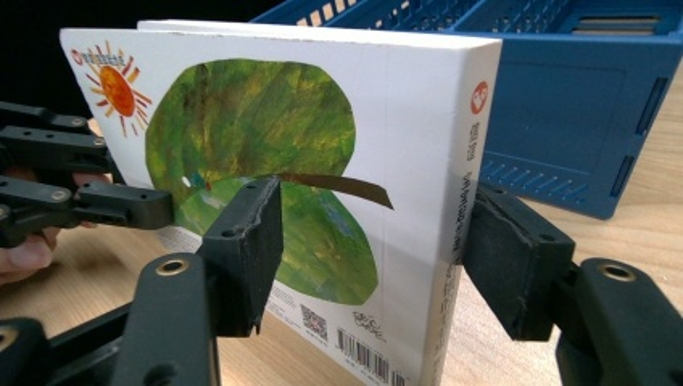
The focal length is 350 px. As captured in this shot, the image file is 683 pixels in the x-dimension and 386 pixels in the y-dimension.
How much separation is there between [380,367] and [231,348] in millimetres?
88

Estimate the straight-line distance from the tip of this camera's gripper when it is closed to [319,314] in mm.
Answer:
50

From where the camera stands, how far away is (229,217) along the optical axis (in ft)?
0.248

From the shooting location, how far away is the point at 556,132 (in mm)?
159

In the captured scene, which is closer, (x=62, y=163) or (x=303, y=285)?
(x=303, y=285)

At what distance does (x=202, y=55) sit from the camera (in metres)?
0.102

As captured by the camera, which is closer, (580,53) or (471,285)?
(580,53)

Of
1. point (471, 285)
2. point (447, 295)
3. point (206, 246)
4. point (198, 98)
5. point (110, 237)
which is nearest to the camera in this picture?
point (206, 246)

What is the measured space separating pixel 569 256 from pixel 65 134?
0.793ft

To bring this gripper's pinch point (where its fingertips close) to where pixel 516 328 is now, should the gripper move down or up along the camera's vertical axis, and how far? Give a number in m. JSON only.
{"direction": "down", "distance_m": 0.022}

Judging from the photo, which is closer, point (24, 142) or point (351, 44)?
point (351, 44)

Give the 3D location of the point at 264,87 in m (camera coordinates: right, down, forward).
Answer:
(-0.020, -0.027, 0.091)

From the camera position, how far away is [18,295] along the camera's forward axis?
0.774 feet

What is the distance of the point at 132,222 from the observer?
17.8 centimetres

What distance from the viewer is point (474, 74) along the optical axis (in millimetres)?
62

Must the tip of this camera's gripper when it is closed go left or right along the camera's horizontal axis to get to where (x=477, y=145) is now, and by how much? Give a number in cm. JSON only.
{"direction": "right", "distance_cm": 2.0}

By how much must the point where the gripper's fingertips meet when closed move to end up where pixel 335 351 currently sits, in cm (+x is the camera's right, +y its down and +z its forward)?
(-1.1, 6.0, 3.4)

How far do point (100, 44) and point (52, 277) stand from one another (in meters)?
0.181

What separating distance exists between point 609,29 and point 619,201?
0.207 metres

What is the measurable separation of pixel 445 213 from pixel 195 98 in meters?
0.091

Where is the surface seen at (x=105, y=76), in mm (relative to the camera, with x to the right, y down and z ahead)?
(-112, -56, 166)

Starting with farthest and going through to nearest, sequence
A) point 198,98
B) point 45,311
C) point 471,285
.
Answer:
point 45,311, point 471,285, point 198,98

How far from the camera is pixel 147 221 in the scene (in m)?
0.177

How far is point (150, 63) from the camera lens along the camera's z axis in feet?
0.424

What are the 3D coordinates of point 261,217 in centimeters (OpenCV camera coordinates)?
(-1.8, 0.6, 7.8)

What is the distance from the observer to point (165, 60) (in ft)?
0.394

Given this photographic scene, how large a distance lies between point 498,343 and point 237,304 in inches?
4.79
